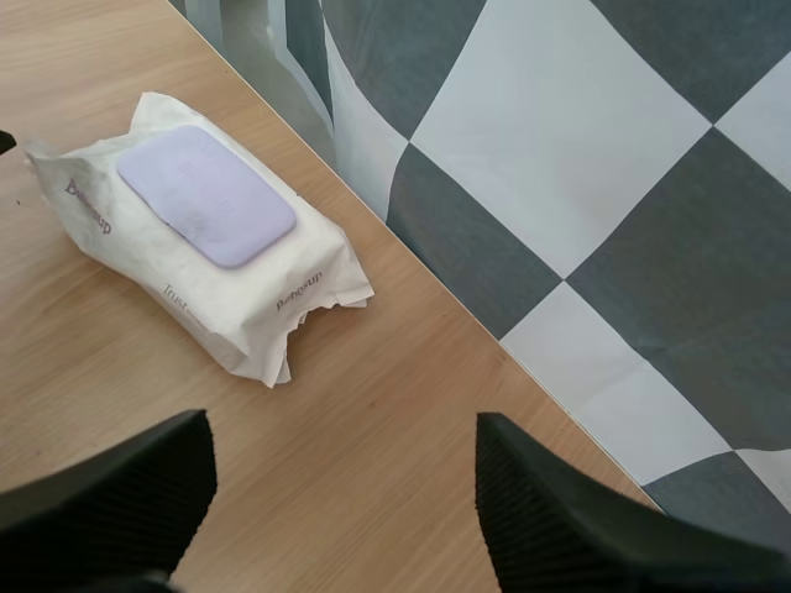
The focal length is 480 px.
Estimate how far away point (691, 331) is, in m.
0.281
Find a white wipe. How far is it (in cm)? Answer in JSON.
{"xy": [242, 311], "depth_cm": 29.0}
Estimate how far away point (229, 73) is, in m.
0.453
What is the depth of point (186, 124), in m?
0.343
